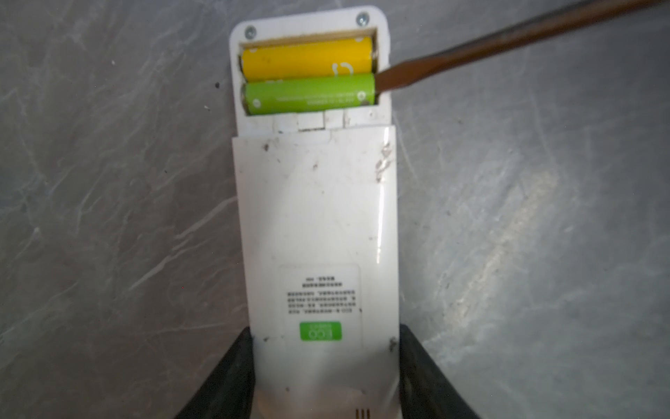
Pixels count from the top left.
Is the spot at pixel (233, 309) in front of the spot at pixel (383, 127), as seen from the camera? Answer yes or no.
no

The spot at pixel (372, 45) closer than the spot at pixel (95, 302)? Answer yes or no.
yes

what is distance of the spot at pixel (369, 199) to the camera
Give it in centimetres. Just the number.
7.7

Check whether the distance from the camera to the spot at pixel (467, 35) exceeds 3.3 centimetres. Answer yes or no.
yes

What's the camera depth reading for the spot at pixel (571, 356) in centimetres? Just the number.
8.5

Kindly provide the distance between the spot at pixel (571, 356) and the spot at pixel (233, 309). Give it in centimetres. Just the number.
13.6

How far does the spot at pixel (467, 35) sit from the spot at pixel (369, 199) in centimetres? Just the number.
6.2

